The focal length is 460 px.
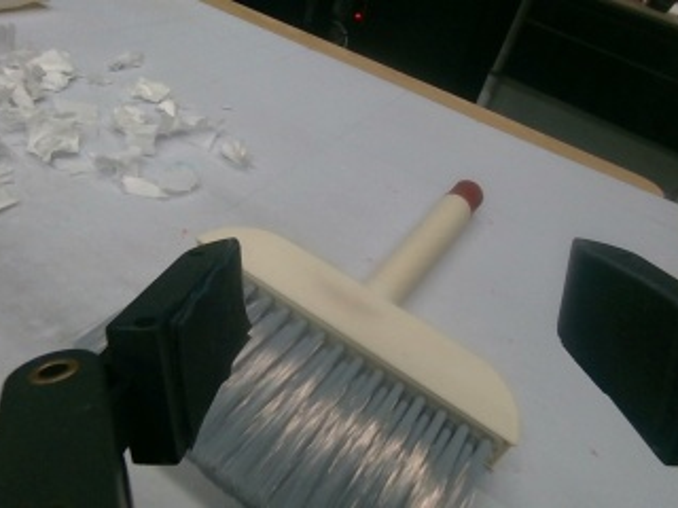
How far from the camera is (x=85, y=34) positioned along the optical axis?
0.405 meters

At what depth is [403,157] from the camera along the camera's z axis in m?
0.361

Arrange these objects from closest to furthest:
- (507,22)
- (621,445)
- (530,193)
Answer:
1. (621,445)
2. (530,193)
3. (507,22)

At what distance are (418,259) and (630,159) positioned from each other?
5.218ft

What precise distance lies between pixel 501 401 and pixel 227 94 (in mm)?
313

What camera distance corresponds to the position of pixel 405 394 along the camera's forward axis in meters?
0.185

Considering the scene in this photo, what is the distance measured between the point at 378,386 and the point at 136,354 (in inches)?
5.23

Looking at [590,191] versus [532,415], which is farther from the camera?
[590,191]

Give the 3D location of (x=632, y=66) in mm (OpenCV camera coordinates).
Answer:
(910, -582, 1367)

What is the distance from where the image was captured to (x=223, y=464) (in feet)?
0.515

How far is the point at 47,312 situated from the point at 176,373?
159 mm

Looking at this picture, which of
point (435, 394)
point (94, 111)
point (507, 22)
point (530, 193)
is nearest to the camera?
point (435, 394)

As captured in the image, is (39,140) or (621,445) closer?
(621,445)

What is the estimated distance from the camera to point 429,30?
170.2 cm

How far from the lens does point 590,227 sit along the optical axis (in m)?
0.344

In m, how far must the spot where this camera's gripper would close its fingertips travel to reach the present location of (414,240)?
0.168

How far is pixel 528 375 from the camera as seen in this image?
22.3 cm

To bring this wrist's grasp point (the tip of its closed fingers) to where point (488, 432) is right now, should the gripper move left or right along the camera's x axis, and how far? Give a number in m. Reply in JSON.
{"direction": "right", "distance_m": 0.042}

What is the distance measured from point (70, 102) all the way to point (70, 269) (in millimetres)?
162

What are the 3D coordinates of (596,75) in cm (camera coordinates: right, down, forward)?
(83.6, -58.2, 144.0)

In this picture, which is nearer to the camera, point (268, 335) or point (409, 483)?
point (409, 483)

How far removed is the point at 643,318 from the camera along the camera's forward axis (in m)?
0.074

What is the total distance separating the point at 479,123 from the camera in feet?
1.455

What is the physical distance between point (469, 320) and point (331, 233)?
0.093 meters

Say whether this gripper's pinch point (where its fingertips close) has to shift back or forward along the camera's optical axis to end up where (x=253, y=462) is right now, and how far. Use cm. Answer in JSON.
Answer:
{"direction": "forward", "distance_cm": 4.7}

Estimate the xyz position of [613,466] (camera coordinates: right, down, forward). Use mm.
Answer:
(120, 93, 194)

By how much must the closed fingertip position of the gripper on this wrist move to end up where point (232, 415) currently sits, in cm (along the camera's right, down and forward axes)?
(-5.4, 5.2, 5.7)
